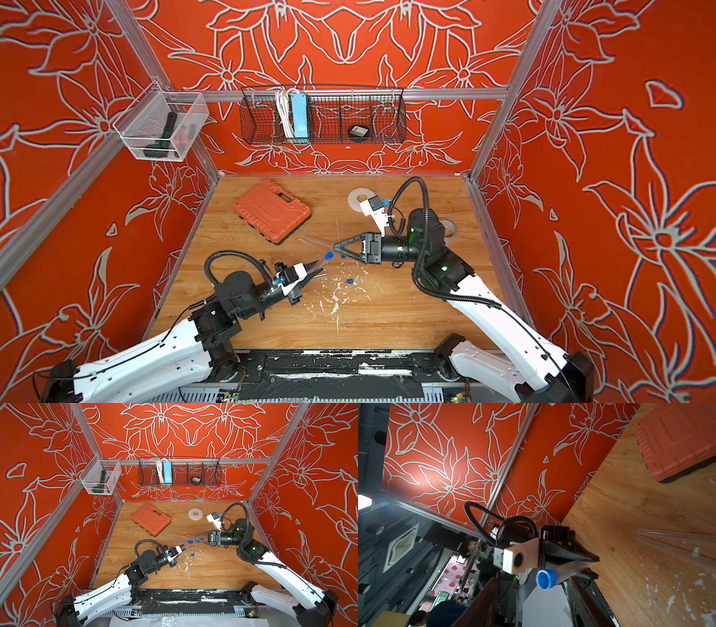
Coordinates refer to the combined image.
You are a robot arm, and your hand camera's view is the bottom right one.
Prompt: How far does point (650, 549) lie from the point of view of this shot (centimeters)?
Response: 32.4

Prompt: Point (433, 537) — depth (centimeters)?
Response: 83.1

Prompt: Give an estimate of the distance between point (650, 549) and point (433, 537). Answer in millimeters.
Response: 1092

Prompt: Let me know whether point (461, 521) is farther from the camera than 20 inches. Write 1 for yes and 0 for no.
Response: 1

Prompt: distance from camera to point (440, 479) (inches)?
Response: 25.7

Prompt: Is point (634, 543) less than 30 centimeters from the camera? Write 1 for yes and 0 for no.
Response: 0

